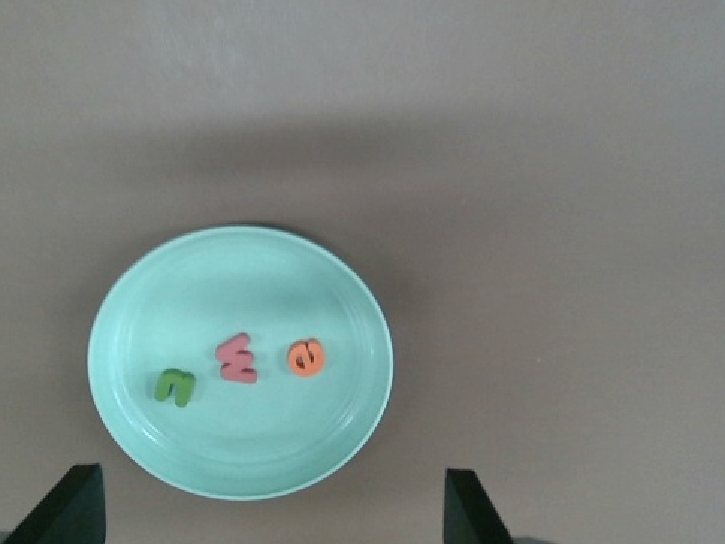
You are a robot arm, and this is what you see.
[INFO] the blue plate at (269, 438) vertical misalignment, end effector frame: 9.0 cm down
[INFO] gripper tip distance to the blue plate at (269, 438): 26.0 cm
